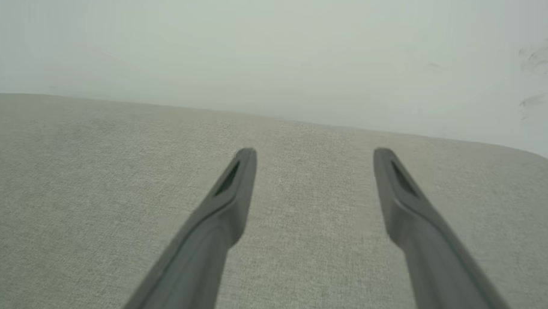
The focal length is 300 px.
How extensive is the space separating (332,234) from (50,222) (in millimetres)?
257

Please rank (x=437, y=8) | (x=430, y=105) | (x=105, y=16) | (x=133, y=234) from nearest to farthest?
(x=133, y=234), (x=437, y=8), (x=430, y=105), (x=105, y=16)

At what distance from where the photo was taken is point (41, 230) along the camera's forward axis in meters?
0.28

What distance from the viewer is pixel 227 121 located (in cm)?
46.3

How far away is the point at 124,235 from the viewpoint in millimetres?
275

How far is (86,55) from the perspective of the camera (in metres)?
0.72

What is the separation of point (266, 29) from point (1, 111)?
0.47 m

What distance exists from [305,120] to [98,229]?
1.520 feet

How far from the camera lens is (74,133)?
0.43 meters

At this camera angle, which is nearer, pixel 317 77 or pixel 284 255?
pixel 284 255

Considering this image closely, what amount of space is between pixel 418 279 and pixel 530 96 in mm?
662

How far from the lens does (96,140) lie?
1.353 feet

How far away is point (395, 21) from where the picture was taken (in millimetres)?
511

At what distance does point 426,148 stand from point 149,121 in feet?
1.36

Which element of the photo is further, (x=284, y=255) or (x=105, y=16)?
(x=105, y=16)

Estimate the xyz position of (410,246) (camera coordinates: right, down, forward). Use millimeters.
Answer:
(35, 24, 73)

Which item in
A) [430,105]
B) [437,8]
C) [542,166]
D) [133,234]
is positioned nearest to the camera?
[133,234]

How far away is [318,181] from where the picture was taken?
0.33 m

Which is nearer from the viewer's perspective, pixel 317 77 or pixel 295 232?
pixel 295 232

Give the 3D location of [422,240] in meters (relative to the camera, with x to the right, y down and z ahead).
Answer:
(0.036, 0.021, 0.068)

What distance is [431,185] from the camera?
323 mm

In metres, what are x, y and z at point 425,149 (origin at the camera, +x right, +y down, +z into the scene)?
(0.215, -0.006, 0.394)

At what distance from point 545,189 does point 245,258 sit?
37.0 centimetres
